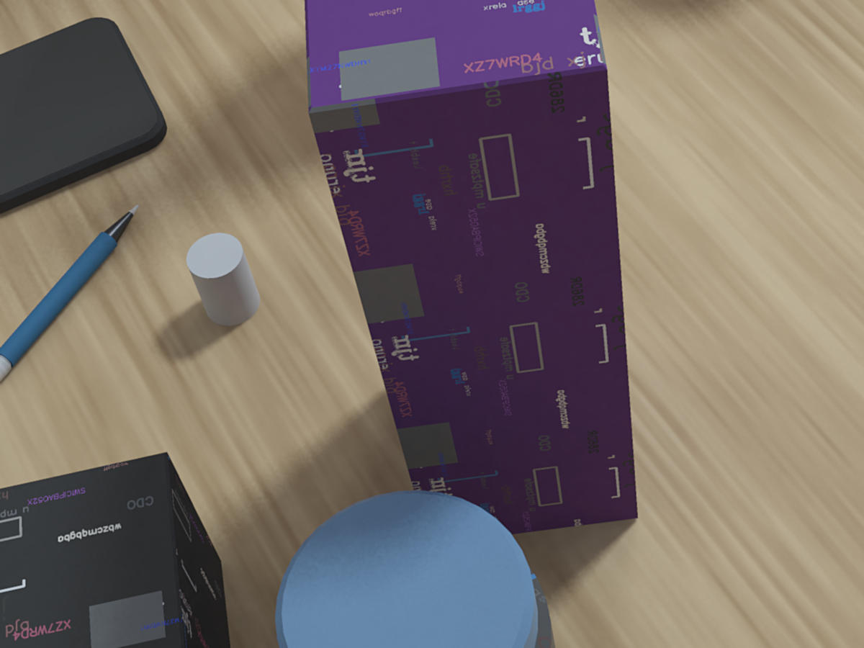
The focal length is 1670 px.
Question: The cap located at 223,279 length? [m]
Answer: 0.033

Question: For a 0.05 m opening, is the cap located at 223,279 narrow enough? Write 1 for yes and 0 for no.
Answer: 1

Question: Okay, the box located at 484,243 versus the cap located at 223,279: which one's closer to the camera?
Answer: box

